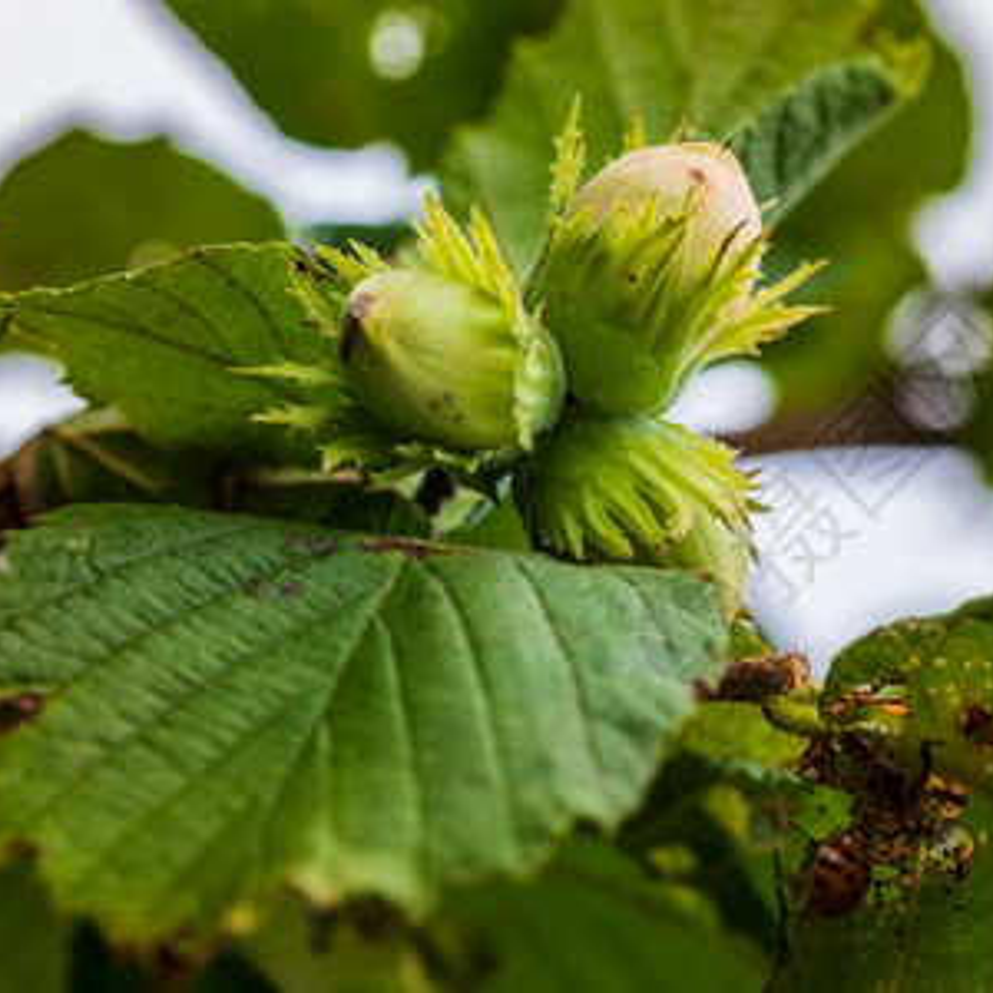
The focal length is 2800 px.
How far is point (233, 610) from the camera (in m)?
0.229
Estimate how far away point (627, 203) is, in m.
0.243
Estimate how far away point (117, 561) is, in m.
0.231
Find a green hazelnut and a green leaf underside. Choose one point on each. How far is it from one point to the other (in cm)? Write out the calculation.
Green hazelnut: at (657, 276), depth ≈ 24.3 cm
Green leaf underside: at (306, 706), depth ≈ 22.2 cm
Offset in the image plane ≈ 4.4 cm
Depth offset = 24.3 - 22.2 = 2.1 cm
Total distance = √(offset in the image plane² + depth offset²) = √(4.4² + 2.1²) = 4.9 cm
